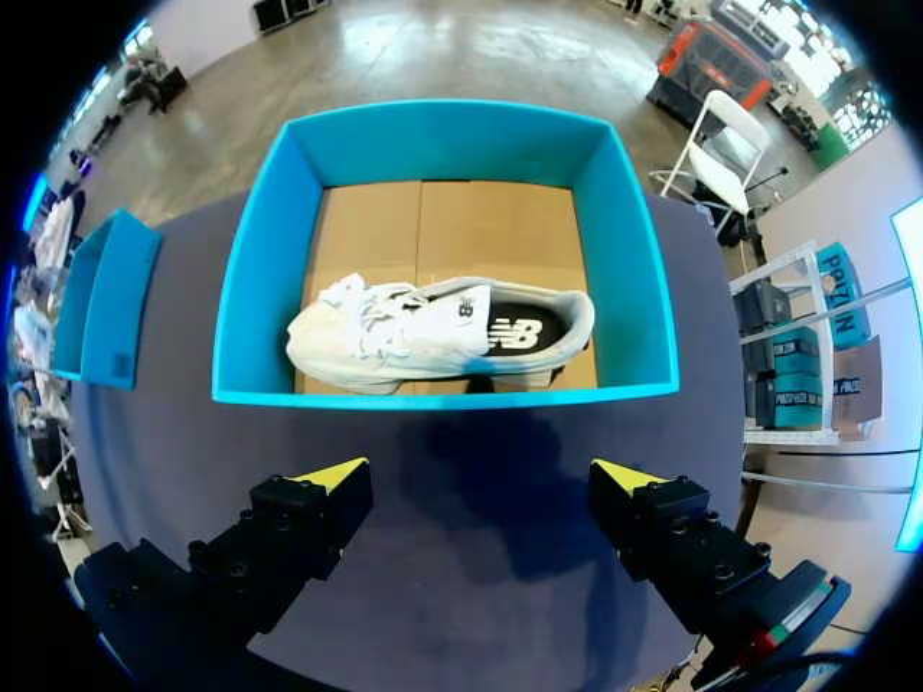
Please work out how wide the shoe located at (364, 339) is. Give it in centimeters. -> about 7.6 centimeters
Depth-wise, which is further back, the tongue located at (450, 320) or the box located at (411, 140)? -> the box
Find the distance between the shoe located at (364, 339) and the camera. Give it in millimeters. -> about 234 millimeters
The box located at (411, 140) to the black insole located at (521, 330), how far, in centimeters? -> about 25.4 centimeters
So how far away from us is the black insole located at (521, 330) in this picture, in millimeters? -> about 287 millimeters
